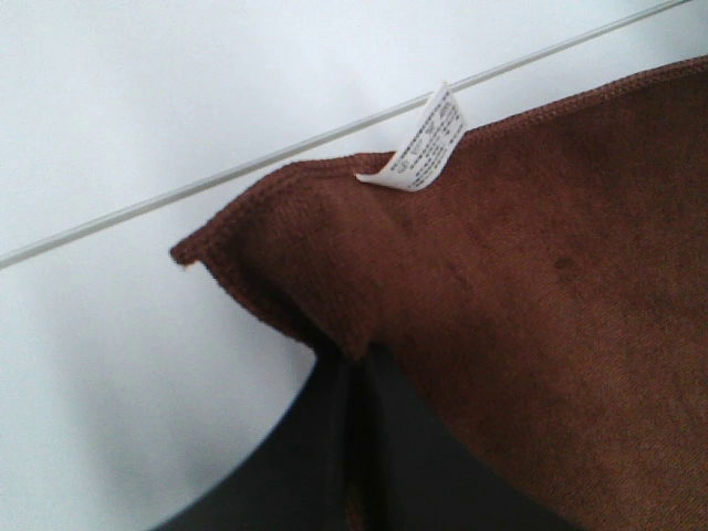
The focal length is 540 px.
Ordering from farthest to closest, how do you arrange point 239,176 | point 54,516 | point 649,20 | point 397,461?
point 649,20, point 239,176, point 54,516, point 397,461

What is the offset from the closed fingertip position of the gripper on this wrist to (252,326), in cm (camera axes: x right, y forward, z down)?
(-3.9, 9.6, 0.2)

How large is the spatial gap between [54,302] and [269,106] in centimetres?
12.2

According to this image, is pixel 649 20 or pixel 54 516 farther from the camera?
pixel 649 20

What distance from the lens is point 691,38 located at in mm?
290

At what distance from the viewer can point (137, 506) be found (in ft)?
0.626

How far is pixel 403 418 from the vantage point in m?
0.086

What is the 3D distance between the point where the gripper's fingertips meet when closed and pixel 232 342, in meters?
0.103

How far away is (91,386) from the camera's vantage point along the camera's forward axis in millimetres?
204

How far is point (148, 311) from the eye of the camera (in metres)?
0.216

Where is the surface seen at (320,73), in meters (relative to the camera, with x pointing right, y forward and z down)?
(-0.015, 0.262, -0.081)

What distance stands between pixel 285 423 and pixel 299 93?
198 mm

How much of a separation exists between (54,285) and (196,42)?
0.422 ft

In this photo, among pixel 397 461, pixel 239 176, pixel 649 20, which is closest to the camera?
pixel 397 461

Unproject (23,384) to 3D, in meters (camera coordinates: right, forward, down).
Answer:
(-0.121, 0.202, 0.053)

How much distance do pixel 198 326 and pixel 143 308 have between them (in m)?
0.023

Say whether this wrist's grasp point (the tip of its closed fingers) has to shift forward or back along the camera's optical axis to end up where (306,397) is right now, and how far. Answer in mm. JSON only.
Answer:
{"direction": "back", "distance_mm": 28}

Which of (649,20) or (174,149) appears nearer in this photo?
(174,149)

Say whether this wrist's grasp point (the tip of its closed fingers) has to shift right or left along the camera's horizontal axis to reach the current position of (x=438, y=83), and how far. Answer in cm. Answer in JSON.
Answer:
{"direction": "right", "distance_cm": 4.2}

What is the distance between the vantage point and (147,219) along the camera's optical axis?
9.01 inches

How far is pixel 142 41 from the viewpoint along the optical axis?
0.852ft

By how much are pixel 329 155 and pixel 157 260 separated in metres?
0.086

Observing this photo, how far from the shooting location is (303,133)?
0.249 m

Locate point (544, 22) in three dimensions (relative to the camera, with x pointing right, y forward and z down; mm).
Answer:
(100, 286, -114)

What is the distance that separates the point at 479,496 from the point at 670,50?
29.7 centimetres

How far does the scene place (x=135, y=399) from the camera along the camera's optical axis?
20.3 cm
